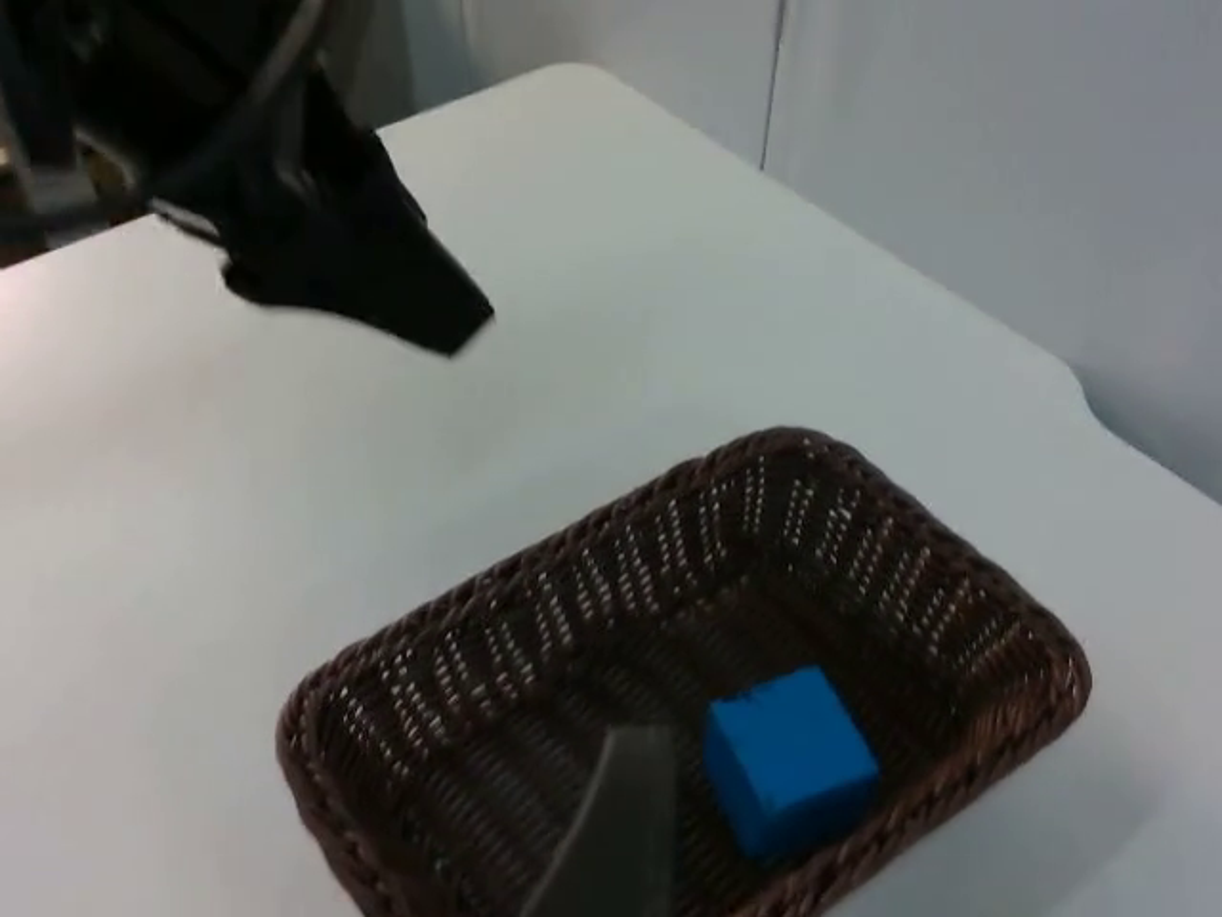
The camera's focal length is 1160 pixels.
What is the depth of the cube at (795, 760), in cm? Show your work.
Real size ~ 6.7 cm
Edges: (717, 798), (860, 730)
Apparent size = sqrt((860 - 717)**2 + (798 - 730)**2) = 158 px
Depth = focal length * real size / apparent size = 1160 * 6.7 / 158 = 49.2 cm
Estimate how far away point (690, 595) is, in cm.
56.7
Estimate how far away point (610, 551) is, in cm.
52.7
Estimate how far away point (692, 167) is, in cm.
85.0
